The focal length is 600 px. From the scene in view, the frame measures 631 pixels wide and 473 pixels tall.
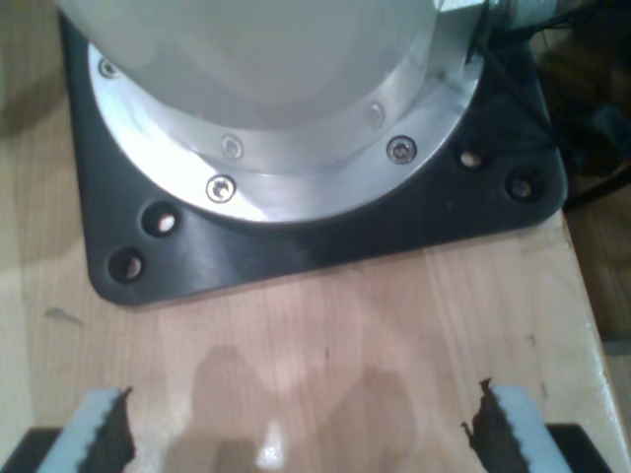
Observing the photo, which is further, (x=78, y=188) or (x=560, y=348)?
(x=78, y=188)

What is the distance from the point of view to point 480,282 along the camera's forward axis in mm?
181

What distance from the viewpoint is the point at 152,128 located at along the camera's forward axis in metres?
0.18

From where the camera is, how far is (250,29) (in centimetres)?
10.7

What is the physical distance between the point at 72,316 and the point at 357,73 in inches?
4.70

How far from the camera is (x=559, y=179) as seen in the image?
17.9cm

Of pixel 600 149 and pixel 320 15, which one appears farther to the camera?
pixel 600 149

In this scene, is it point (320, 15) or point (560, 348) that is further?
point (560, 348)

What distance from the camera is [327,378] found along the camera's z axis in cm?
18.0

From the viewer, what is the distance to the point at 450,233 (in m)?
0.18

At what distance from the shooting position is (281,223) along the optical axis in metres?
0.17

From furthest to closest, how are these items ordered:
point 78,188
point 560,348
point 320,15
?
point 78,188 > point 560,348 > point 320,15

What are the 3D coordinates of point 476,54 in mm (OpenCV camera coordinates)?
(46, -53, 172)

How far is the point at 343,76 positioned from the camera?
133mm

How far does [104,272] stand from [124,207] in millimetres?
21

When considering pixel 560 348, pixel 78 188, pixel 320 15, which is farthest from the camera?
pixel 78 188

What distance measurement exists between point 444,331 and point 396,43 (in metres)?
0.09

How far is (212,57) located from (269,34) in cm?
1.3

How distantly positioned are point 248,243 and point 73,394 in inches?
2.80

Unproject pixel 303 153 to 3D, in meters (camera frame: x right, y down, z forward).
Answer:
(-0.004, -0.024, 0.167)

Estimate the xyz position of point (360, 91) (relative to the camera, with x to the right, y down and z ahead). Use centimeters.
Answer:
(1.1, -3.6, 14.6)

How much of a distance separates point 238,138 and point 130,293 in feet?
0.20

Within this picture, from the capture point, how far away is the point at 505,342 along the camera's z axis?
0.581 ft
